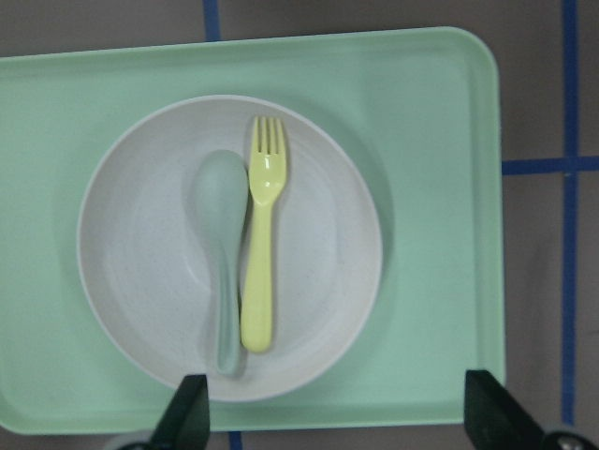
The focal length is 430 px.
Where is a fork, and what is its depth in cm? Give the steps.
Position in the image: (267, 172)
Edges: (251, 350), (272, 117)
Apparent size = √((272 - 251)² + (350 - 117)²) = 234 px
Physical size ≈ 16.2 cm
Distance from the camera = focal length × physical size / apparent size = 430 × 16.2 / 234 = 29.8 cm
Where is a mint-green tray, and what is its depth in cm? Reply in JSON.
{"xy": [406, 98], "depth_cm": 29.4}
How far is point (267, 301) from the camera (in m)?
0.31
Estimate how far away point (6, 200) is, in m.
0.31
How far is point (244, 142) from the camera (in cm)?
29.6
